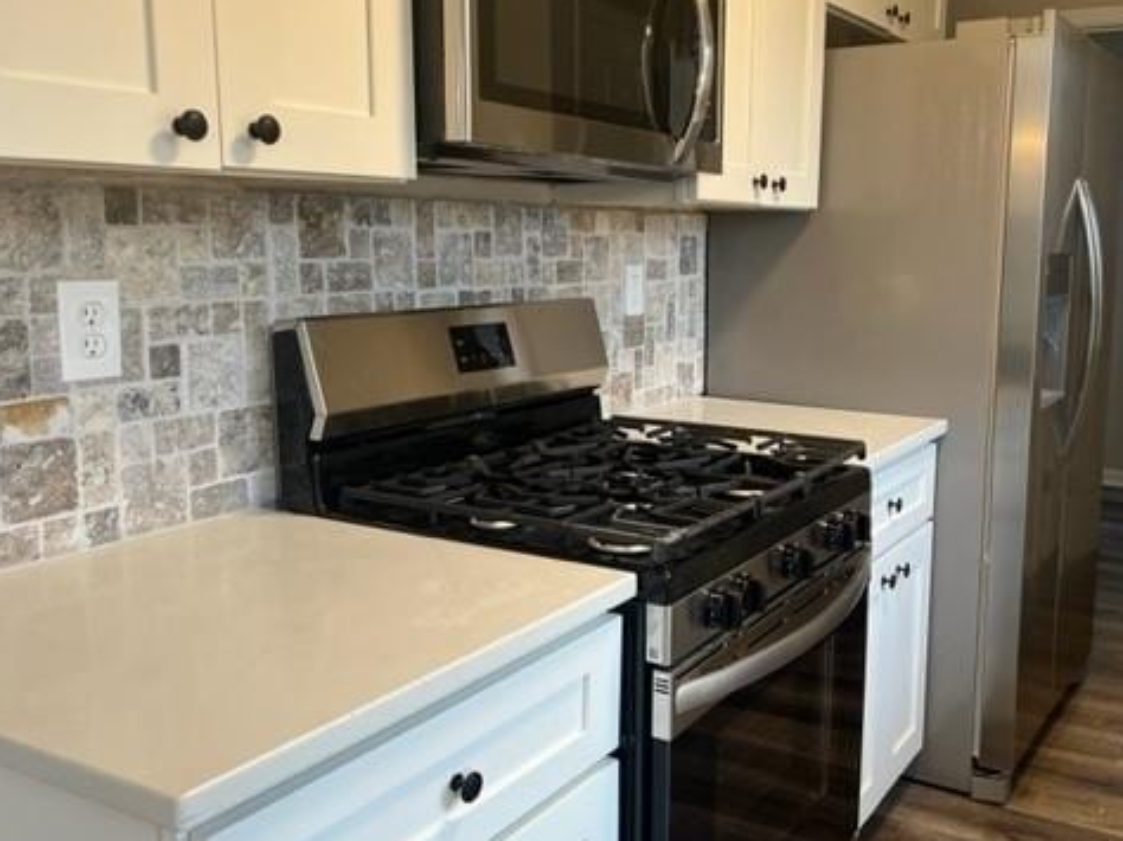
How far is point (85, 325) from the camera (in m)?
1.381
